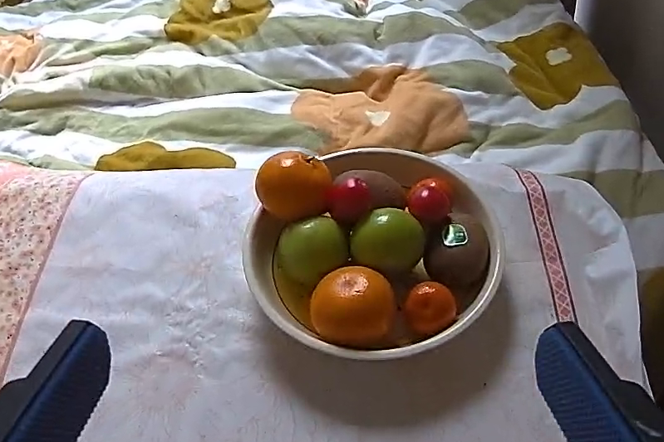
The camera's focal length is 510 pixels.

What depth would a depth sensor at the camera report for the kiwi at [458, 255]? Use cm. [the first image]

35.5cm

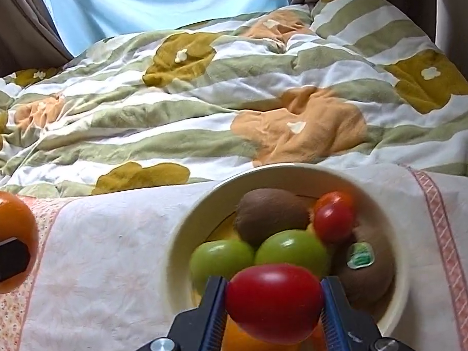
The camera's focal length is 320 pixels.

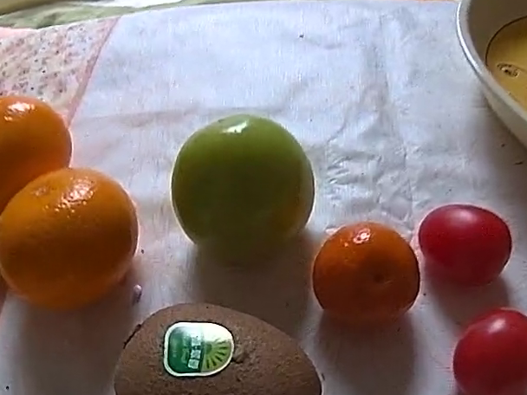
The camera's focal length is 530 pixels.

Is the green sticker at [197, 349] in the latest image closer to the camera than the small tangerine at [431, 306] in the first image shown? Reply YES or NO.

YES

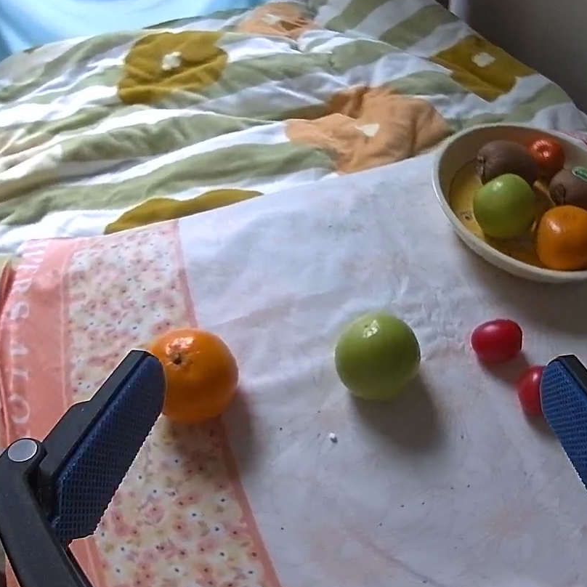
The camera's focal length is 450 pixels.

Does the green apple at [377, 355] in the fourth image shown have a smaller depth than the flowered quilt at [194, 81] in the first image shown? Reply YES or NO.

YES

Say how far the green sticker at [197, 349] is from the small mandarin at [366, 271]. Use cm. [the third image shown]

5.9cm

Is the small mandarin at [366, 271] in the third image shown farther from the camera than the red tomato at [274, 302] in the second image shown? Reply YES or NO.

YES

